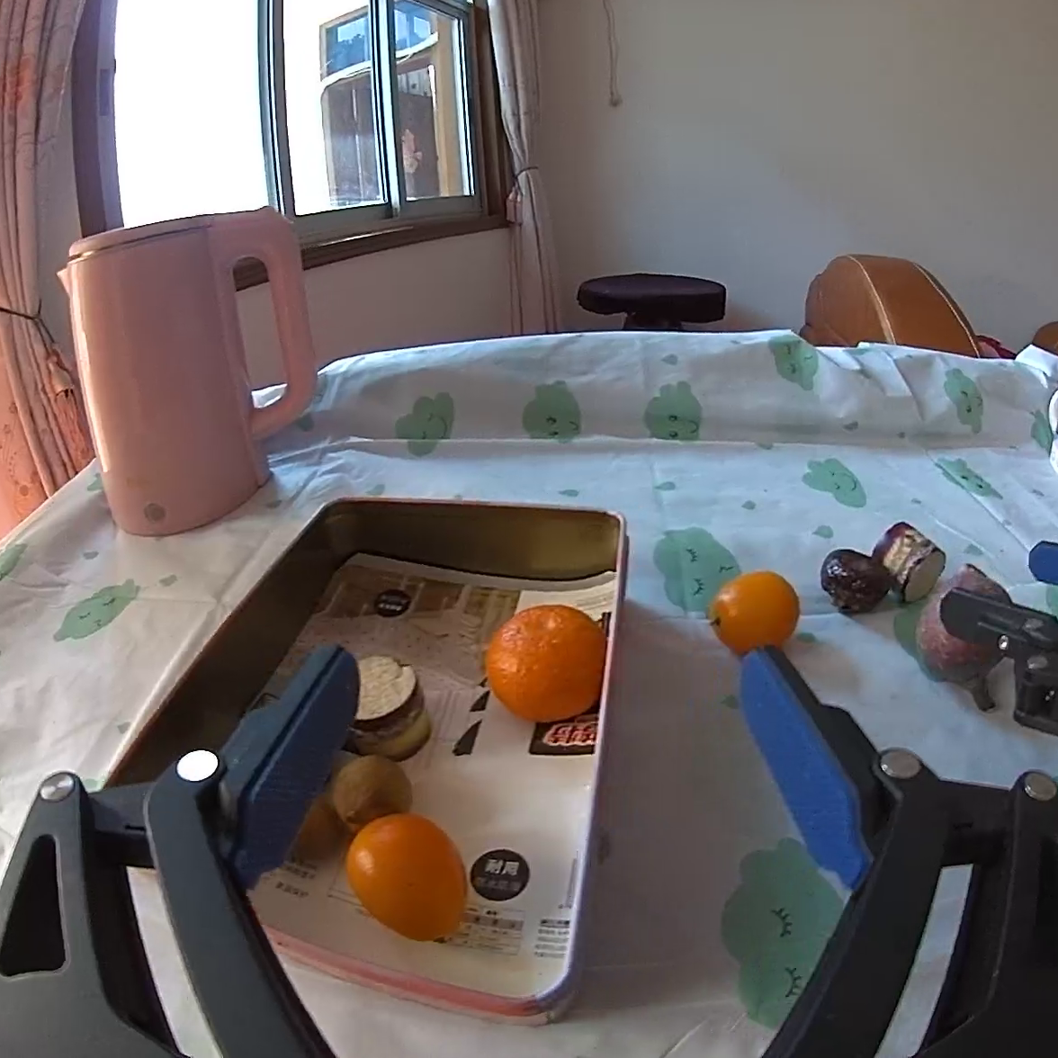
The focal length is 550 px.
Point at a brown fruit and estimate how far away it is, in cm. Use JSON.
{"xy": [959, 661], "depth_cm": 17.3}
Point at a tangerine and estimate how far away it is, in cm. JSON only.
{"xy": [544, 661], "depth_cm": 18.4}
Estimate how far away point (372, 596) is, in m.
0.265
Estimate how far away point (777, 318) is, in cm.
229.7
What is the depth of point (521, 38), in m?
1.682
